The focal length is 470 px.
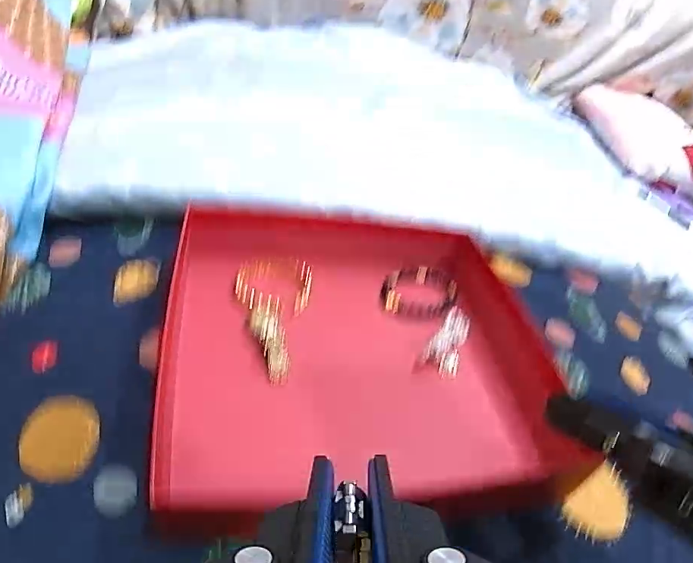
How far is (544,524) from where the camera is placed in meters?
0.235

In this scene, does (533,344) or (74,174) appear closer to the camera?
(533,344)

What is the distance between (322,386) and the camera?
29.0cm

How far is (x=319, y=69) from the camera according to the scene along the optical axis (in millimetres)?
832

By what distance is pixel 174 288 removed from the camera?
0.271m

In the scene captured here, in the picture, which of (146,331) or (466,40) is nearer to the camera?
(146,331)

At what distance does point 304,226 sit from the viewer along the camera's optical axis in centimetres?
37.0

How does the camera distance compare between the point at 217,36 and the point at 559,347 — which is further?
the point at 217,36

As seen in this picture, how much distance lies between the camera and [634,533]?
9.33 inches

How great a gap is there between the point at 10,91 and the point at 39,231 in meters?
0.193

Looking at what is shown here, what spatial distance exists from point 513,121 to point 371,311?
74.6 cm

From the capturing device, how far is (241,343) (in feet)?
0.994

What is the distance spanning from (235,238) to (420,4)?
949 millimetres

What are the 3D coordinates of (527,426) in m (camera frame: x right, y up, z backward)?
(0.125, -0.097, -0.293)

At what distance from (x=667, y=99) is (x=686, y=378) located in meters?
1.077

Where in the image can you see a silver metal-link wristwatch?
[350,542]

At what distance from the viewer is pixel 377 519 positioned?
0.301ft

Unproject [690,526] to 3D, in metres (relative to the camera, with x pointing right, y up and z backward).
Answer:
(0.099, -0.066, -0.092)
